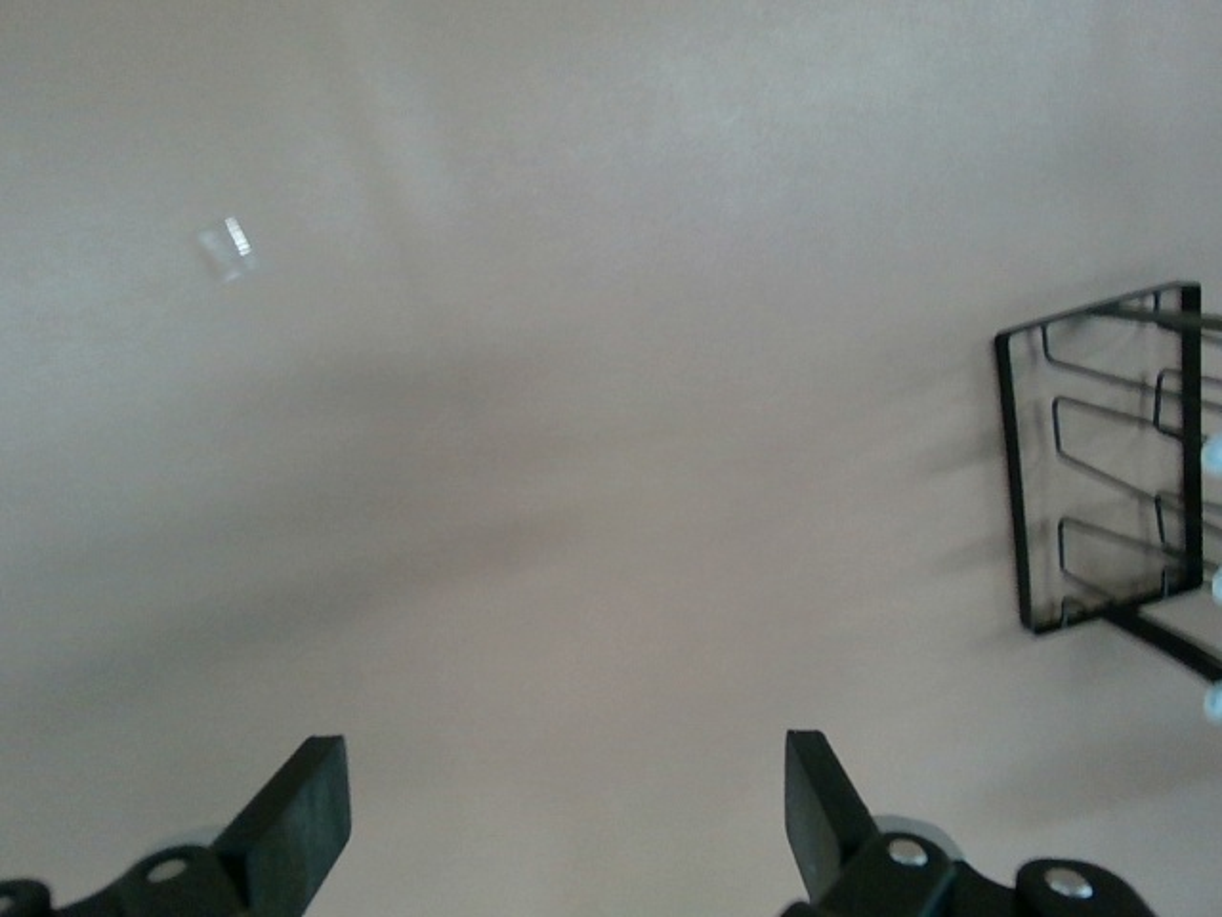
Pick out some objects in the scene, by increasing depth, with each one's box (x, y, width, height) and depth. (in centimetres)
- small clear plastic piece: [197, 216, 61, 67], 41.0 cm
- black wire rack: [995, 281, 227, 420], 49.1 cm

